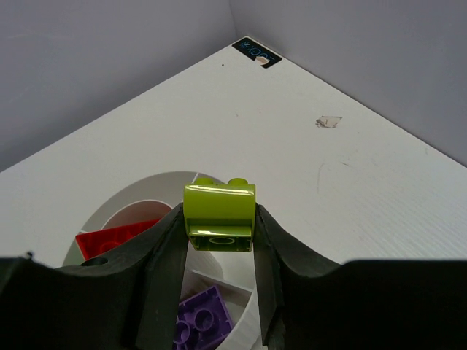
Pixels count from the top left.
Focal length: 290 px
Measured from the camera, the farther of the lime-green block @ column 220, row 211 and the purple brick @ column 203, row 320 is the purple brick.
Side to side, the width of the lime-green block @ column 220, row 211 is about 3 cm.
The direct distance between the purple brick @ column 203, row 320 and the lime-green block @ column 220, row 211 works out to 9 cm.
